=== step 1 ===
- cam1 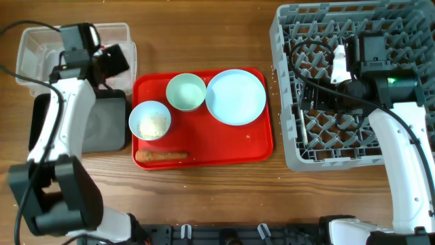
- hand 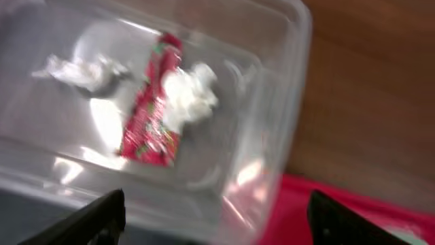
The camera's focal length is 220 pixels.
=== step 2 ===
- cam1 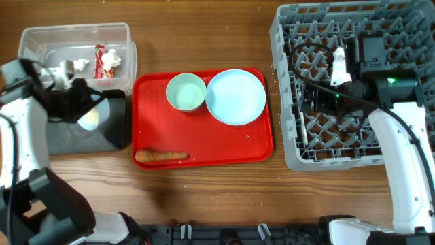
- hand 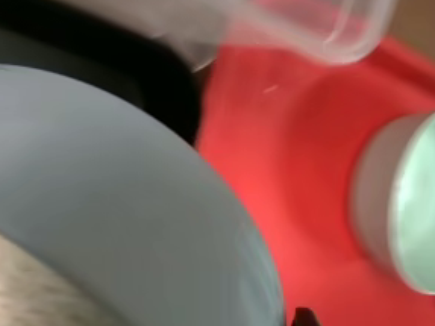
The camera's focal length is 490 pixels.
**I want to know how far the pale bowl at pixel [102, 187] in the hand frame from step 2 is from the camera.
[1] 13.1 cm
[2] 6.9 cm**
[2] 6.9 cm

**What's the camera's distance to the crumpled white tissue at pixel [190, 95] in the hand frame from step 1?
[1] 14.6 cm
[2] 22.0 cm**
[2] 22.0 cm

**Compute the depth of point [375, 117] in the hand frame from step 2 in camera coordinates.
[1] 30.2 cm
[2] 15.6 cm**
[1] 30.2 cm

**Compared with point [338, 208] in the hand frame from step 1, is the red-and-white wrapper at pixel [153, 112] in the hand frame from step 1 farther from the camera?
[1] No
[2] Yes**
[2] Yes

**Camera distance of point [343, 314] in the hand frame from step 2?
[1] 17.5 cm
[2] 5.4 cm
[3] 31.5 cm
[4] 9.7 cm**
[3] 31.5 cm

